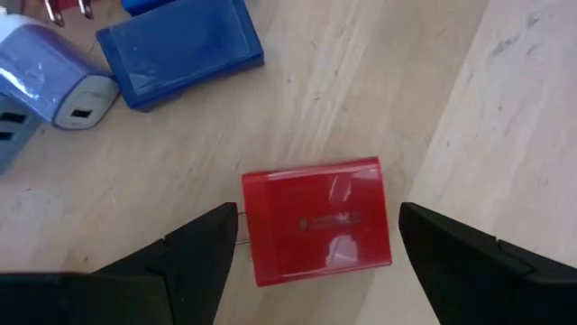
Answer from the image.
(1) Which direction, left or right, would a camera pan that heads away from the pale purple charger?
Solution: right
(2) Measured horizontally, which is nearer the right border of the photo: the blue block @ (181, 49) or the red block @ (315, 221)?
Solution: the red block
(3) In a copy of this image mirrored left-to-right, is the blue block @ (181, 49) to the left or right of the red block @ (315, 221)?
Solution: right
